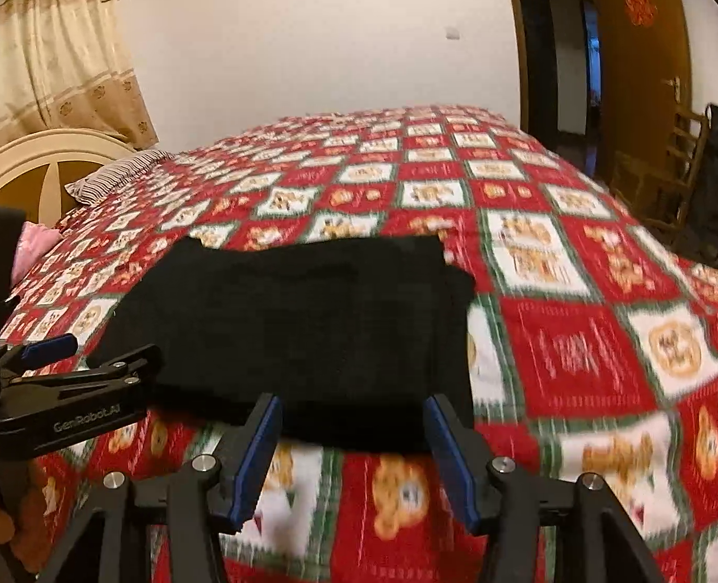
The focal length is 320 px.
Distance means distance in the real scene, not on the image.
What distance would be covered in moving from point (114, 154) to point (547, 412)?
2.15 meters

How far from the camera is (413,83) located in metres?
1.78

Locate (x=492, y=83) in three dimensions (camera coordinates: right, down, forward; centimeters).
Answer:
(90.4, -143.0, 170.8)

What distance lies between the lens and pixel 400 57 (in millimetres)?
1678

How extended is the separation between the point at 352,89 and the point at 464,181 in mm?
1877

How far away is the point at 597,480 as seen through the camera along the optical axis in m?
0.06

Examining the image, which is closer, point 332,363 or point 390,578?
point 390,578

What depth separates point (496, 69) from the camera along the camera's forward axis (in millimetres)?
1637

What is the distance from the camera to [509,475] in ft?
0.21

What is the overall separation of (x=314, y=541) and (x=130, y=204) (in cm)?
97.4

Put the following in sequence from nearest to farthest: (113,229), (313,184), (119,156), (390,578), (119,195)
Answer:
(390,578) → (313,184) → (113,229) → (119,195) → (119,156)

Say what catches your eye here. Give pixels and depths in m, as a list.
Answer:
- pants (305, 333): 0.172 m

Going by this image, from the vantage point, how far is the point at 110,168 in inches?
46.93

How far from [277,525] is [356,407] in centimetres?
7.3

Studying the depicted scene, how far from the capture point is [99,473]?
140mm

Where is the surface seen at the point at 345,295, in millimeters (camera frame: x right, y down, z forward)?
(-8, 2, 190)

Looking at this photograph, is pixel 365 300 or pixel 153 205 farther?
pixel 153 205

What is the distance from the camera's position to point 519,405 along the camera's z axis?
149 millimetres
